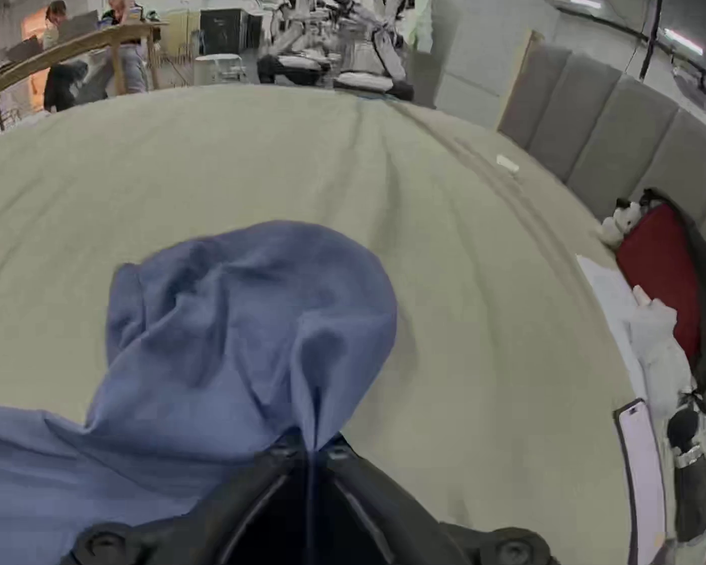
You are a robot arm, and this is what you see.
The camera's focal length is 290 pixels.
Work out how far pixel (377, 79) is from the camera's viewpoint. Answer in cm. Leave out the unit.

210.9

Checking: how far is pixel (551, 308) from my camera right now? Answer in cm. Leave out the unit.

20.9

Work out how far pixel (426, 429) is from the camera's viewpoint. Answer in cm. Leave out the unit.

12.0

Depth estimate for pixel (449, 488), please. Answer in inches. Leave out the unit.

4.0

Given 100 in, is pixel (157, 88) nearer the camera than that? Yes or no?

yes

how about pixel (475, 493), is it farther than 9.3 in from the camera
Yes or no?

no

